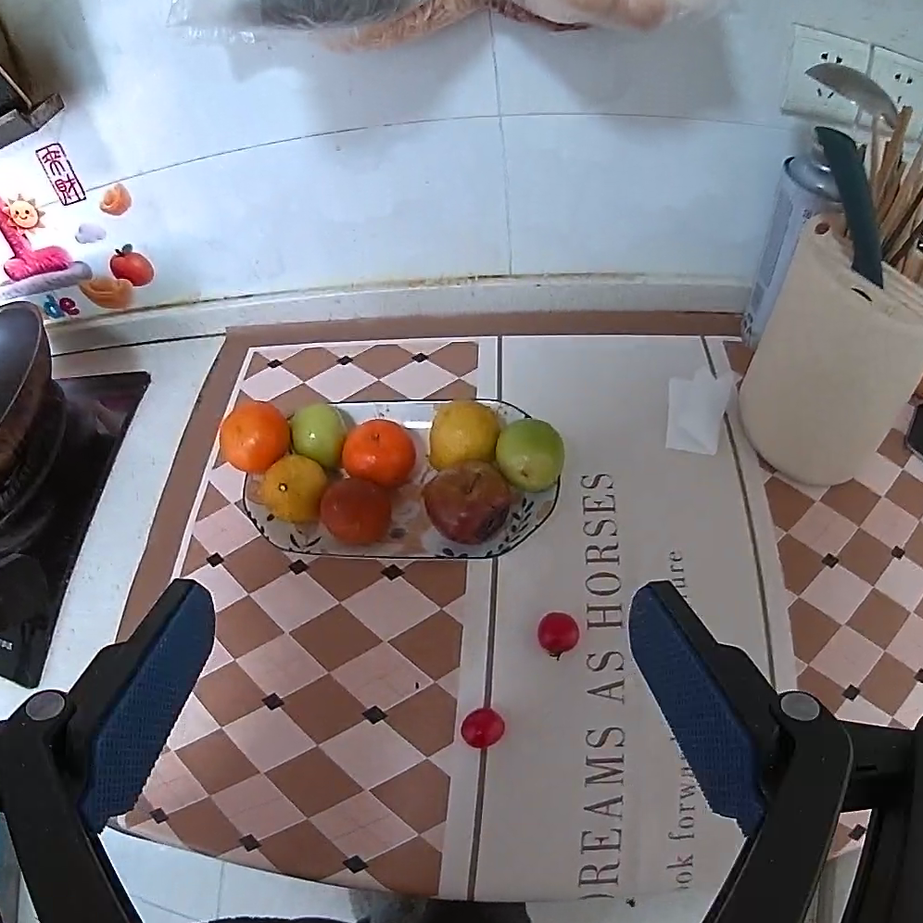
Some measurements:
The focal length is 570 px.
Q: If the red apple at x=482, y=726 were nudged slightly to the left from the camera's view, would the red apple and the lemon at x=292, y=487 end up closer together or further apart?
A: closer together
Q: If a sideways scanning beam hits the red apple after the lemon, is it travelling toward the right or left?
A: right
Q: Reading the image from its top edge downward, does the red apple come before the lemon?
A: no
